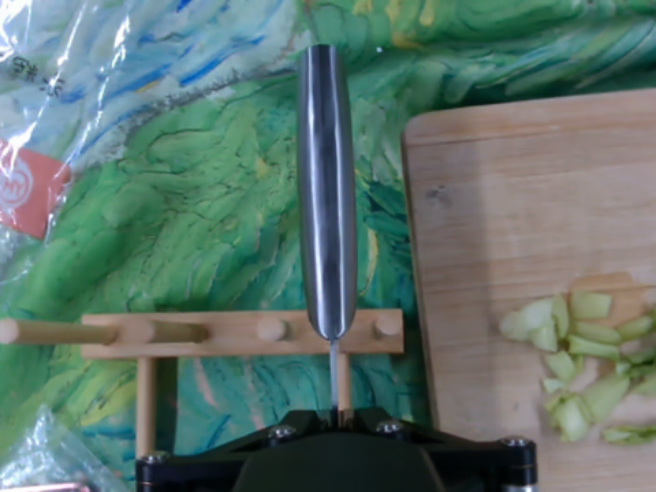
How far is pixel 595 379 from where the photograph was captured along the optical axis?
0.955ft

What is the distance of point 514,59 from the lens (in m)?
0.32

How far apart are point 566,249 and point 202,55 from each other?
0.699 feet

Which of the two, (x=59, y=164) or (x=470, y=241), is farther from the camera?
(x=59, y=164)

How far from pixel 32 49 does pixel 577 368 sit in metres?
0.32

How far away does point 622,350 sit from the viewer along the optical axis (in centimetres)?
29.2

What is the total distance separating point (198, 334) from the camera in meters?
0.30

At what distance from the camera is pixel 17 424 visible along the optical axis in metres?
0.31

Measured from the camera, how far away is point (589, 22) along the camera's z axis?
1.064ft

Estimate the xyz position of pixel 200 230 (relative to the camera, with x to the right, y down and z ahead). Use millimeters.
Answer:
(-66, -8, 321)

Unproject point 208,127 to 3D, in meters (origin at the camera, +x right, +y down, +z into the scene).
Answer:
(-0.063, -0.062, 0.328)

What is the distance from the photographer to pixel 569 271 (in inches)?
11.78

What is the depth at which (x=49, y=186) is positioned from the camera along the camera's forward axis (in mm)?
323

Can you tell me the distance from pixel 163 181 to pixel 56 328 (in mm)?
103

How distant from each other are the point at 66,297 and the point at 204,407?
9.0cm

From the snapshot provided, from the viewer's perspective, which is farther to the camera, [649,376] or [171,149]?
[171,149]

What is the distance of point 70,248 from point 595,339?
264 mm

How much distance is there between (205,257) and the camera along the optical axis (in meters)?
0.32

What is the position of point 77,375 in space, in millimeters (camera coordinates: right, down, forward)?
(-126, 65, 314)
